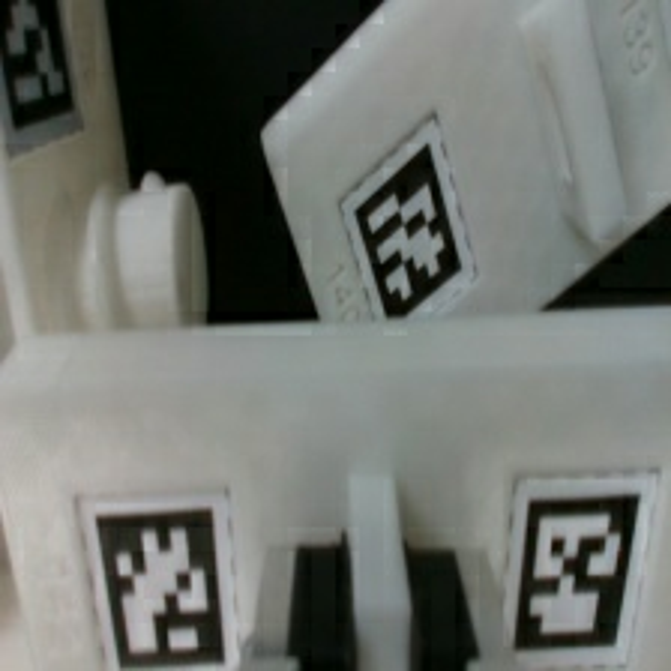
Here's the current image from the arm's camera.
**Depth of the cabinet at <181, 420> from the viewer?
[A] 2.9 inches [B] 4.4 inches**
[A]

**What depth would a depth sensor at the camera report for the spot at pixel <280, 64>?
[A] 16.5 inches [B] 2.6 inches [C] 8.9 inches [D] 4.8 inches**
[D]

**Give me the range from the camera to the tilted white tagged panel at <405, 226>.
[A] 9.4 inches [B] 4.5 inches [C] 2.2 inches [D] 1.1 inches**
[B]

